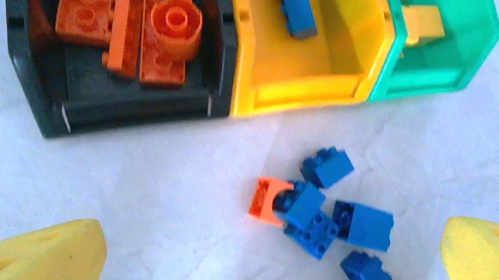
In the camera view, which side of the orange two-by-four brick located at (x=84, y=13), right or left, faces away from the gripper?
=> left
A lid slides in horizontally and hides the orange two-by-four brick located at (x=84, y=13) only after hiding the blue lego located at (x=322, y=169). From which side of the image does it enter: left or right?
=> right
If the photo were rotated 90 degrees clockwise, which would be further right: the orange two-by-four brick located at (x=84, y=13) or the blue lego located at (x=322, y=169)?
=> the orange two-by-four brick
